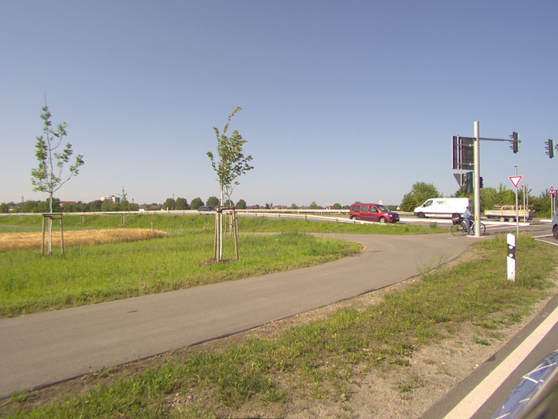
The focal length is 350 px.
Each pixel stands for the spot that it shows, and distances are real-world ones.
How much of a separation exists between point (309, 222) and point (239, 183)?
46.0 feet

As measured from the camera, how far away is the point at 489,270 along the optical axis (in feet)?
28.9

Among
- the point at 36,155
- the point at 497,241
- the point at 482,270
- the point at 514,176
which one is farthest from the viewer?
the point at 514,176

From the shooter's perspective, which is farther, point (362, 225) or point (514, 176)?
point (362, 225)

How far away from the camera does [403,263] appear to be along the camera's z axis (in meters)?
11.0

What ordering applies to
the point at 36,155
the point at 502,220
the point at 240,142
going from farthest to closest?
the point at 502,220
the point at 36,155
the point at 240,142

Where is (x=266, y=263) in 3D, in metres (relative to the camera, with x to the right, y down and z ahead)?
(-0.39, 1.56, 10.54)

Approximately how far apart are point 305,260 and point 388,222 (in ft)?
62.2

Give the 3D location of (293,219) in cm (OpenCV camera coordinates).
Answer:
(150, 102, 3626)

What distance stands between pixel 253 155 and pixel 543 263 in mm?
8589

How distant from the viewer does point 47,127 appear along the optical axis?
13096mm

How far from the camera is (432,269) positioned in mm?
8589

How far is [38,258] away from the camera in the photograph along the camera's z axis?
41.1 feet

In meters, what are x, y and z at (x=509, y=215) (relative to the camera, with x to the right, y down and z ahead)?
(22.39, 0.55, 35.48)

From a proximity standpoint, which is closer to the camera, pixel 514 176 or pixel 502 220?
pixel 514 176

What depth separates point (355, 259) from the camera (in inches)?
466

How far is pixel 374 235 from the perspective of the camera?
21.9 m

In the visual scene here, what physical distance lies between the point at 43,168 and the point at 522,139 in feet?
88.7

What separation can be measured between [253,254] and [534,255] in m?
8.86

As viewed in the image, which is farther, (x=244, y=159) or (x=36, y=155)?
(x=36, y=155)

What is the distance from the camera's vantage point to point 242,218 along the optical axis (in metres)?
41.2

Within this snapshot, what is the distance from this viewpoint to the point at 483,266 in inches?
376

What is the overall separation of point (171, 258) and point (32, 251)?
25.7 ft
